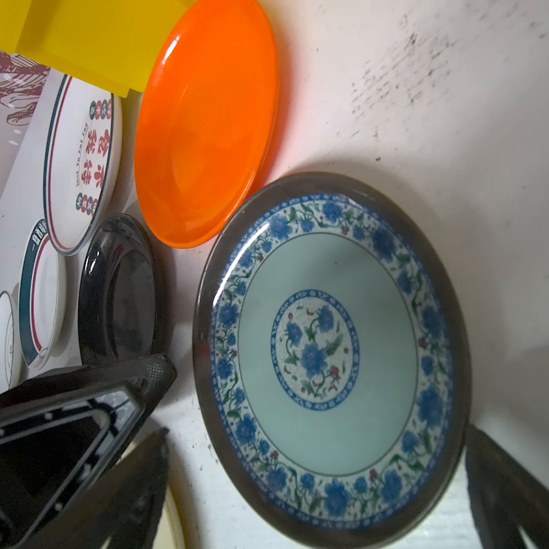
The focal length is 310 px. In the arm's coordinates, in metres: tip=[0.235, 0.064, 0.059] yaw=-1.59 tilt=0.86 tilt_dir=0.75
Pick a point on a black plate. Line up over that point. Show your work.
Black plate: at (122, 287)
Spot straight below the gripper: (377, 409)
Error right in the picture ≈ -0.246 m
Error up in the picture ≈ 0.056 m
Picture right, in the arm's axes = (cos(yaw), sin(yaw)) = (cos(-1.59), sin(-1.59)) = (-0.019, -1.000)
Picture up, in the arm's axes = (-sin(yaw), cos(yaw)) = (1.000, -0.019)
Move = error right × picture right + error up × picture up = -0.246 × (-0.019, -1.000) + 0.056 × (1.000, -0.019) = (0.061, 0.245) m
New position = tip + move = (0.235, 0.064) + (0.061, 0.245) = (0.296, 0.309) m
Distance to move = √(0.061² + 0.245²) = 0.252 m
Lined up already (within 0.02 m)? 0.252 ≥ 0.02, so no
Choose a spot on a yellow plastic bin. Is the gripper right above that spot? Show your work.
Yellow plastic bin: at (98, 40)
Spot straight below the gripper: (377, 409)
Error right in the picture ≈ -0.191 m
Error up in the picture ≈ 0.220 m
Picture right, in the arm's axes = (cos(yaw), sin(yaw)) = (cos(-1.59), sin(-1.59)) = (-0.019, -1.000)
Picture up, in the arm's axes = (-sin(yaw), cos(yaw)) = (1.000, -0.019)
Move = error right × picture right + error up × picture up = -0.191 × (-0.019, -1.000) + 0.220 × (1.000, -0.019) = (0.224, 0.187) m
New position = tip + move = (0.235, 0.064) + (0.224, 0.187) = (0.459, 0.251) m
Distance to move = √(0.224² + 0.187²) = 0.292 m
Lined up (within 0.02 m)? 0.292 ≥ 0.02, so no
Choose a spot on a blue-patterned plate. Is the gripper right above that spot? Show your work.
Blue-patterned plate: at (333, 351)
Spot straight below the gripper: (377, 409)
Error right in the picture ≈ -0.020 m
Error up in the picture ≈ 0.021 m
Picture right, in the arm's axes = (cos(yaw), sin(yaw)) = (cos(-1.59), sin(-1.59)) = (-0.019, -1.000)
Picture up, in the arm's axes = (-sin(yaw), cos(yaw)) = (1.000, -0.019)
Move = error right × picture right + error up × picture up = -0.020 × (-0.019, -1.000) + 0.021 × (1.000, -0.019) = (0.021, 0.020) m
New position = tip + move = (0.235, 0.064) + (0.021, 0.020) = (0.256, 0.084) m
Distance to move = √(0.021² + 0.020²) = 0.029 m
Lined up (within 0.02 m)? 0.029 ≥ 0.02, so no
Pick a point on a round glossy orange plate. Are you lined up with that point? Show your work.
Round glossy orange plate: at (205, 126)
Spot straight below the gripper: (377, 409)
Error right in the picture ≈ -0.125 m
Error up in the picture ≈ 0.157 m
Picture right, in the arm's axes = (cos(yaw), sin(yaw)) = (cos(-1.59), sin(-1.59)) = (-0.019, -1.000)
Picture up, in the arm's axes = (-sin(yaw), cos(yaw)) = (1.000, -0.019)
Move = error right × picture right + error up × picture up = -0.125 × (-0.019, -1.000) + 0.157 × (1.000, -0.019) = (0.159, 0.122) m
New position = tip + move = (0.235, 0.064) + (0.159, 0.122) = (0.394, 0.186) m
Distance to move = √(0.159² + 0.122²) = 0.200 m
Lined up (within 0.02 m)? 0.200 ≥ 0.02, so no
